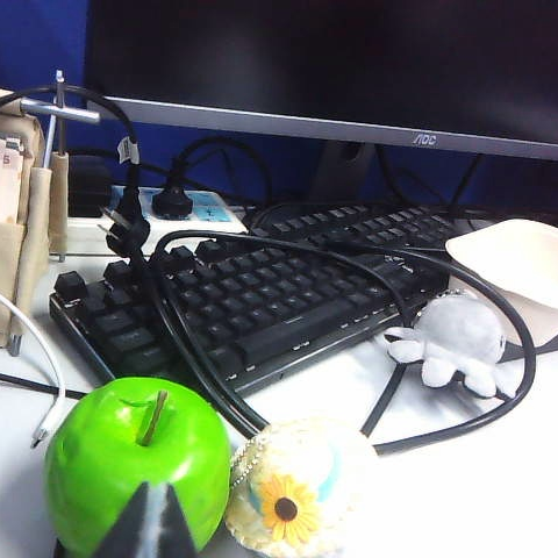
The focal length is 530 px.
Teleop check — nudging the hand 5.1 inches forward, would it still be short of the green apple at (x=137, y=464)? no
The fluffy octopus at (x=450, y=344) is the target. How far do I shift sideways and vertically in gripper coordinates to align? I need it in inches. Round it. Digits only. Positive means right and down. (7, 5)
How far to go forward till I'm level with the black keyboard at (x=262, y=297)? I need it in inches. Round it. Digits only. 11
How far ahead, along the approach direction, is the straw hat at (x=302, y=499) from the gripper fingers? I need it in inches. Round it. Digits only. 3
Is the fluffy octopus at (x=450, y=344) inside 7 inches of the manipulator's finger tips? no
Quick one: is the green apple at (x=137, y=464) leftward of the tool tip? yes
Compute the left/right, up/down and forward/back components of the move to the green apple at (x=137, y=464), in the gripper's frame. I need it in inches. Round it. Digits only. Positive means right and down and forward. (-1, 3, 3)
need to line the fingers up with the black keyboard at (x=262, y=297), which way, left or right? right
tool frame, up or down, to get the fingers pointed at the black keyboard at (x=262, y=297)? down
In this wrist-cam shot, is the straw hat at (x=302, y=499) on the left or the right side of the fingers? right
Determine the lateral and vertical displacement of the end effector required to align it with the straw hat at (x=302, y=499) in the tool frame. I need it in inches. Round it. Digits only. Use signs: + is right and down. (2, 4)
